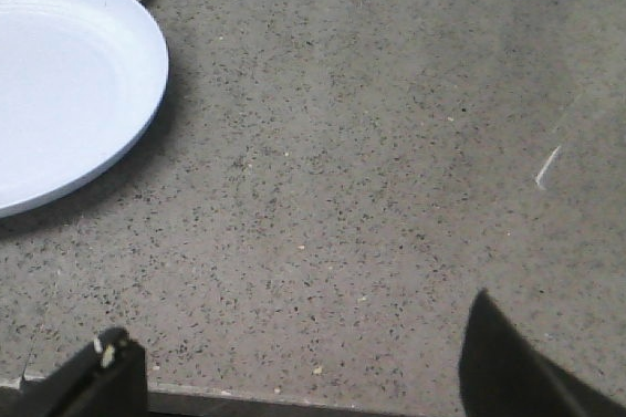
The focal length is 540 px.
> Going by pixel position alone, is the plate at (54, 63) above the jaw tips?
yes
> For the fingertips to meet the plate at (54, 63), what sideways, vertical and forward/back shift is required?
left by 6.6 in, then up by 1.4 in, then forward by 11.6 in
